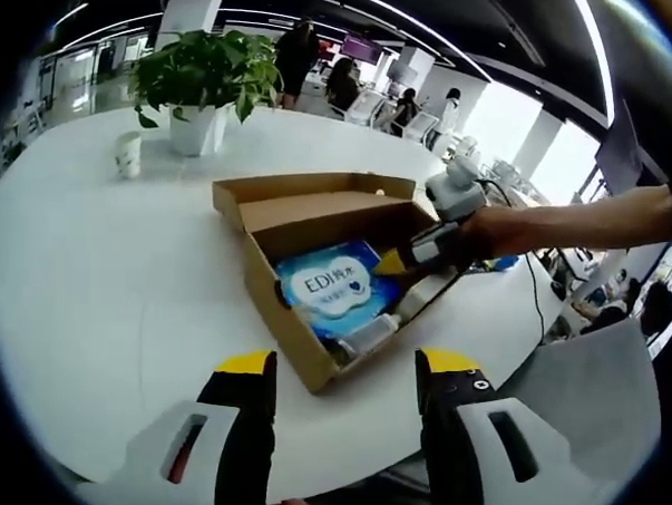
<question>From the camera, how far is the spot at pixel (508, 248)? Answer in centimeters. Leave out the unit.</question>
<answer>24.4</answer>
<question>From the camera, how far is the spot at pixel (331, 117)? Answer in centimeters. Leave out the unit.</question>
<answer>251.1</answer>
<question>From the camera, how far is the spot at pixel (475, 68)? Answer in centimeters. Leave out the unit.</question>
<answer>356.7</answer>
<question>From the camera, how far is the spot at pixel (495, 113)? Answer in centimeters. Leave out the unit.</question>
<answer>371.0</answer>
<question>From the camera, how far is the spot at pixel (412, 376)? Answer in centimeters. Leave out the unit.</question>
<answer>25.7</answer>
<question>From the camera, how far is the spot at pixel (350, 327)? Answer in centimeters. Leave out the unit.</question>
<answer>25.4</answer>
